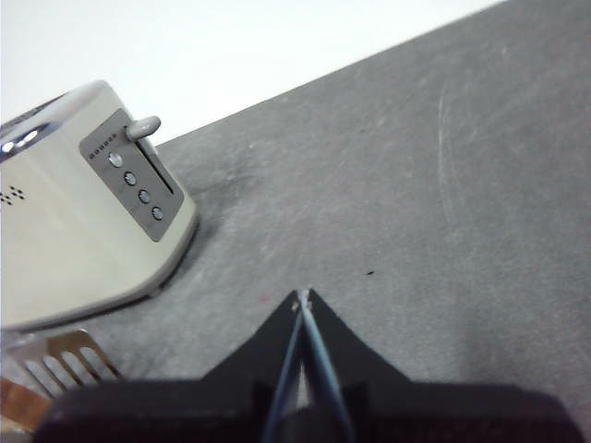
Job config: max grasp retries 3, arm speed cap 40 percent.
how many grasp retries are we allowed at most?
3 retries
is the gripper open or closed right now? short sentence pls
The gripper looks closed, with its fingertips together.
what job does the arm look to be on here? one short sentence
It looks like a task involving the toaster, but the exact step isn't clear.
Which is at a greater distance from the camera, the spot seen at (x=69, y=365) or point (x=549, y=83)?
point (x=549, y=83)
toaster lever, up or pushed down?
up
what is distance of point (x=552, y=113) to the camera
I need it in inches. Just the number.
14.6
